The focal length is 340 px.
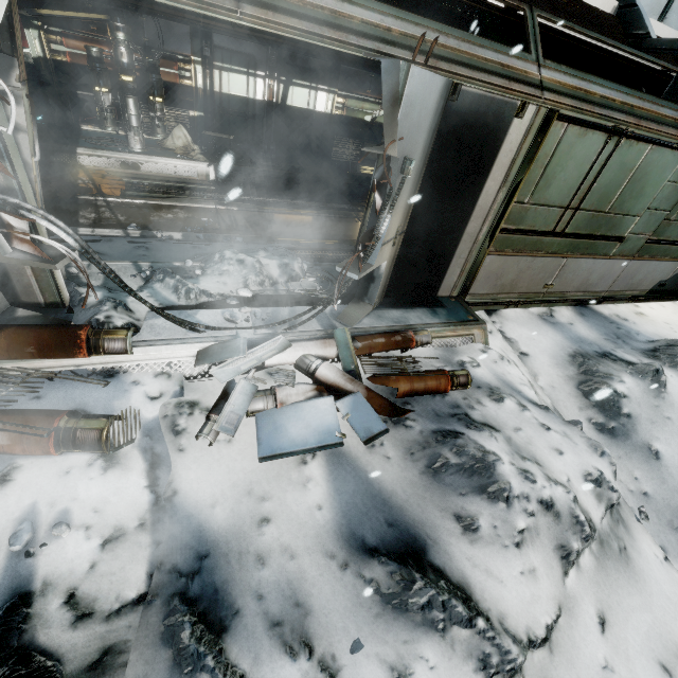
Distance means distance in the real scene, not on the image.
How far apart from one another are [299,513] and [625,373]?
520 cm

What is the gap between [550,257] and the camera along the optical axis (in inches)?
223

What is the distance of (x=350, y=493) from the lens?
3.11m

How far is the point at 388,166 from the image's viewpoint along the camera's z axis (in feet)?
10.8

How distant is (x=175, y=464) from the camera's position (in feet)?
9.86

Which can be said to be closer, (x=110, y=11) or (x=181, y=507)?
(x=181, y=507)

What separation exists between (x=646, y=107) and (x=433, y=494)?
6387mm

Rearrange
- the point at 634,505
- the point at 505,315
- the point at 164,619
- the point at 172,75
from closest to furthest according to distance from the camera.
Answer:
1. the point at 164,619
2. the point at 634,505
3. the point at 505,315
4. the point at 172,75

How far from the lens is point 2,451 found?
2578 mm

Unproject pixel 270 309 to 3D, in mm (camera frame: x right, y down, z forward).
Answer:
(-887, -378, 4402)

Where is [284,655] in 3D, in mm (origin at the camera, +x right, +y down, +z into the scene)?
(-339, 1968, 2109)

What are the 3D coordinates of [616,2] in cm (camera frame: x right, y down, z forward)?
(520, -632, 637)

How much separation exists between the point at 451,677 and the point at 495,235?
16.0ft

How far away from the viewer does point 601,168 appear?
4.77 m

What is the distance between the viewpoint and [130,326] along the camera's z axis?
11.6ft

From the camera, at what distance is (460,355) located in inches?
189

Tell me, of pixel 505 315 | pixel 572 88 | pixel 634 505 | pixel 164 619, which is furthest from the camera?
pixel 505 315

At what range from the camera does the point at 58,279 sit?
354cm

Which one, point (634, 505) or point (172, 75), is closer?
point (634, 505)

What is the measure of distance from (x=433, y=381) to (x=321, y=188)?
8034 millimetres

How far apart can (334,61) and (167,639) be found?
12.6m

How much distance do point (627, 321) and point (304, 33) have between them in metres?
7.57

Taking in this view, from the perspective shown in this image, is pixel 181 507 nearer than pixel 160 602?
No
